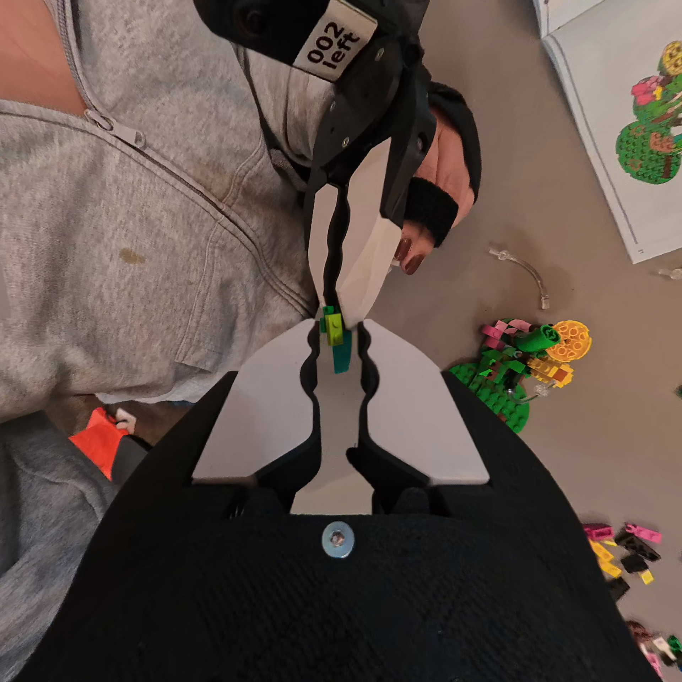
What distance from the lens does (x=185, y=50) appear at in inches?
7.66

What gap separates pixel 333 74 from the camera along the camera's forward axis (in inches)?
6.54

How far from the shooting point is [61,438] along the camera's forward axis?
0.718 ft

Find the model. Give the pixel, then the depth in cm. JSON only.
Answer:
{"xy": [517, 369], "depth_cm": 23.0}

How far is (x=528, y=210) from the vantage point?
243 mm

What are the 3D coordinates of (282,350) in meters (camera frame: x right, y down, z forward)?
(-0.022, 0.003, 0.105)

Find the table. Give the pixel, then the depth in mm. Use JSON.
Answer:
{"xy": [480, 258], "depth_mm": 256}

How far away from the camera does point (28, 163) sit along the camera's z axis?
0.160 m

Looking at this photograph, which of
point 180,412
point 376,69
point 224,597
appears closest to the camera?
point 224,597

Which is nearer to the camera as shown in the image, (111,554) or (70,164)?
(111,554)

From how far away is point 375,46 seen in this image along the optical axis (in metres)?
0.149

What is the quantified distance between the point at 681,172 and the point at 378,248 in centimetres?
26.0

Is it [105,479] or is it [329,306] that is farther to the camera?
[105,479]

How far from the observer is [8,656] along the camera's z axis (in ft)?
0.486

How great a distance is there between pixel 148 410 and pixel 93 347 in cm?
136.0

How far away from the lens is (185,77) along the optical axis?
0.663 ft

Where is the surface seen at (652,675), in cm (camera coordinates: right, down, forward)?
(4.3, 4.6, 4.0)

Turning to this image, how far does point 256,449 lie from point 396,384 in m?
0.045

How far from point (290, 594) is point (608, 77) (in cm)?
36.6
